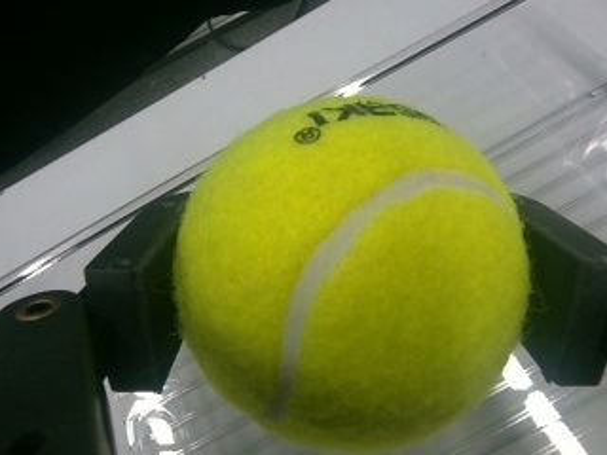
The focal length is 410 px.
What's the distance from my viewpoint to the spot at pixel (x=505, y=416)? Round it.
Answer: That's 13 cm.
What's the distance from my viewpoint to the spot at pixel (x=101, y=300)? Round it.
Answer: That's 7 cm.
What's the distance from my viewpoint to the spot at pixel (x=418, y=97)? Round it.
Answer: That's 19 cm.
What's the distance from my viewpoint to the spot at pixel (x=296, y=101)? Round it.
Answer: That's 21 cm.
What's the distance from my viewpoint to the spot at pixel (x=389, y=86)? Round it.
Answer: That's 19 cm.
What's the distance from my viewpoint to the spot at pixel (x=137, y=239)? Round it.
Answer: That's 8 cm.
